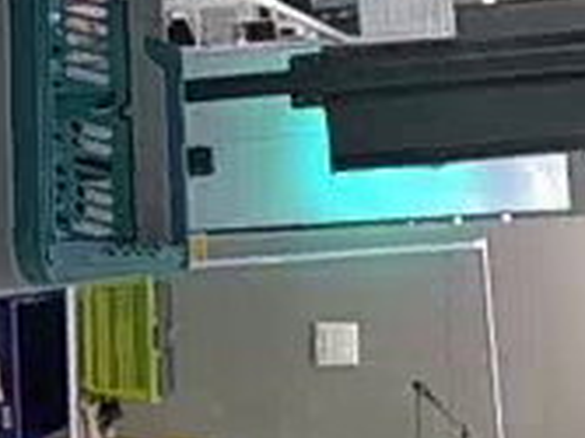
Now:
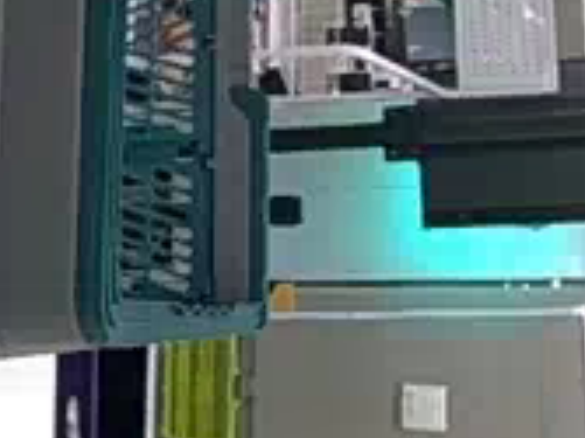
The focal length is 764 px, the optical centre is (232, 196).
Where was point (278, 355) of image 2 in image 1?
[195, 305]
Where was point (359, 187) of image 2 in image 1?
[267, 135]
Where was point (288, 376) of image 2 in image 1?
[207, 322]
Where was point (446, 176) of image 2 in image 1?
[351, 122]
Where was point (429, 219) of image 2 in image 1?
[335, 163]
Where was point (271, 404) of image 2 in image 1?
[191, 350]
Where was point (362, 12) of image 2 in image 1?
out of view
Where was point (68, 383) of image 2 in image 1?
out of view
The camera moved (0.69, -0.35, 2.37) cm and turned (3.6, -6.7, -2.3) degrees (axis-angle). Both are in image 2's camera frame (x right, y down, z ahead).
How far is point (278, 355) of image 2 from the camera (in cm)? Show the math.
In image 1: (195, 305)
Lens distortion: small
Without the rotation = (195, 305) rotated by (-3.6, 6.7, 2.3) degrees = (279, 355)
Parallax in x = 279 - 278 = 1 px, too small to triangulate
Estimated depth ≈ 229.6 cm
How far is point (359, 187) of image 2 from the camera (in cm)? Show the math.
In image 1: (267, 135)
Lens distortion: small
Without the rotation = (267, 135) rotated by (-3.6, 6.7, 2.3) degrees = (359, 186)
Parallax in y = 186 - 187 = -1 px, too small to triangulate
Estimated depth ≈ 229.6 cm
